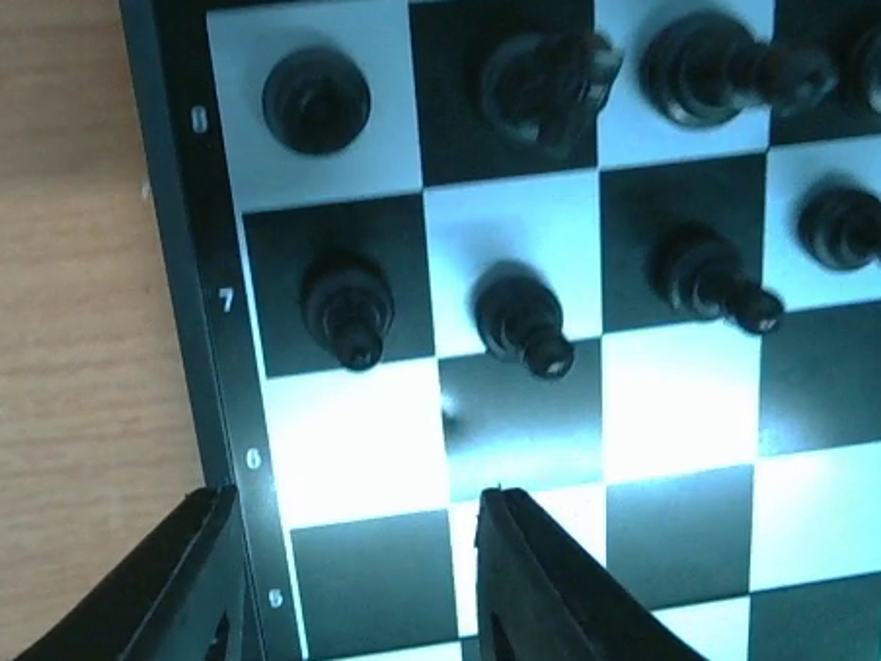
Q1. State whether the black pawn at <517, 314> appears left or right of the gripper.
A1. Right

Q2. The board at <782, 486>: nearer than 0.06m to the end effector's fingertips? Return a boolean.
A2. False

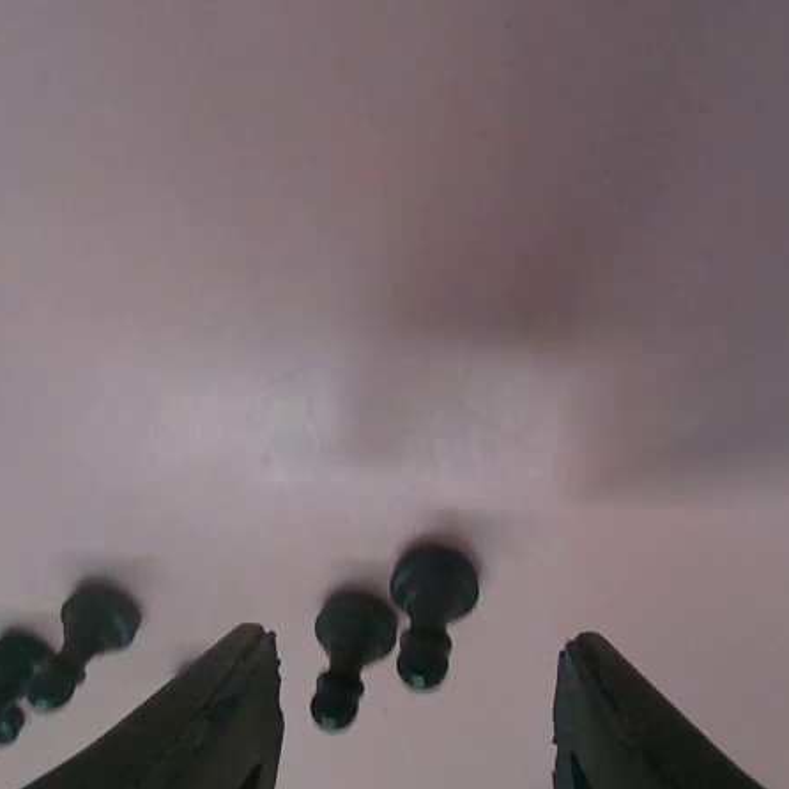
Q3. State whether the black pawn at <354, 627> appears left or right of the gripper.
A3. Left

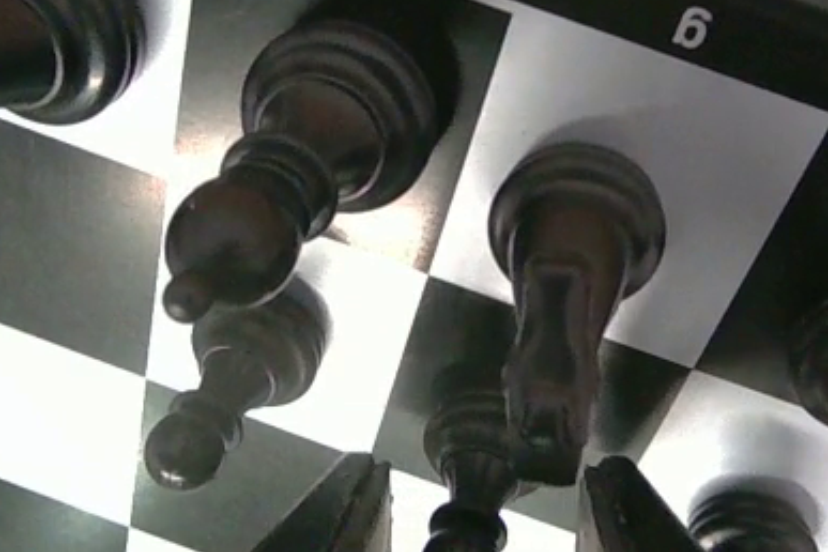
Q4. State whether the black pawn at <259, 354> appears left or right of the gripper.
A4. Left

